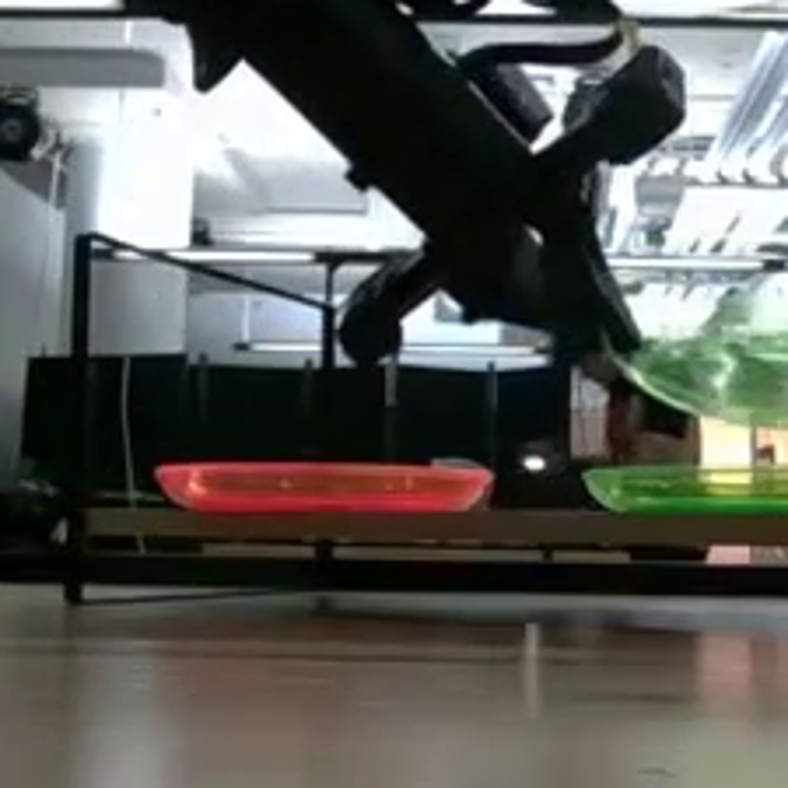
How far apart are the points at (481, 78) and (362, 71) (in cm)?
6.5
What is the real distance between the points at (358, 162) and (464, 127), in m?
0.043
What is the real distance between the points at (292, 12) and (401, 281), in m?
0.128
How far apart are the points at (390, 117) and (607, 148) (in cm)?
8.3
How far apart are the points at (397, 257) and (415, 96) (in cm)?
9.3
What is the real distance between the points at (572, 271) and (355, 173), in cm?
9.6
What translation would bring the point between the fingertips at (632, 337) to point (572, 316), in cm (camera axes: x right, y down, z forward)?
-2.8, -0.7, -2.5
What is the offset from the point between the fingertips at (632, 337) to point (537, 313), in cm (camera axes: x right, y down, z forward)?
-4.3, -0.8, -3.0
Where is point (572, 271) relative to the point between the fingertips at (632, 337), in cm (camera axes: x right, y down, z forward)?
-2.9, -2.4, -4.7
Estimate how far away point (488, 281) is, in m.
0.483
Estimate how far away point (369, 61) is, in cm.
42.6
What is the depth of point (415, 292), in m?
0.511
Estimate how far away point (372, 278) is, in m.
0.507
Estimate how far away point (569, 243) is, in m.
0.458
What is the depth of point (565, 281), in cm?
47.6
